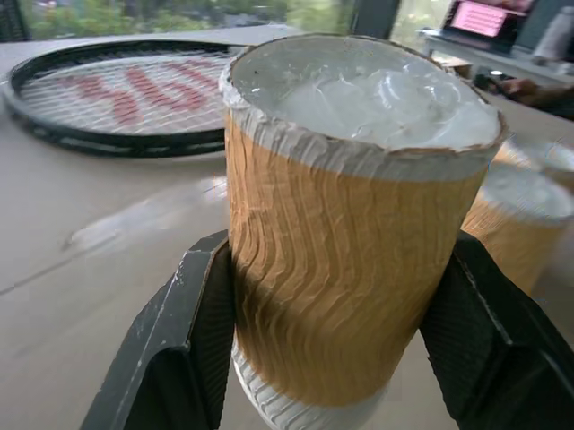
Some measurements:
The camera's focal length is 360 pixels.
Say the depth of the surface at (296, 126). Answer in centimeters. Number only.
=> 5.4
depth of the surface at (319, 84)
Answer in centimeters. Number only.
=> 7.5
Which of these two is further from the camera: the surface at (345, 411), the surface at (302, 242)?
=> surface at (345, 411)
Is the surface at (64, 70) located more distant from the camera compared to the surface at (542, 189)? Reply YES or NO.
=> YES
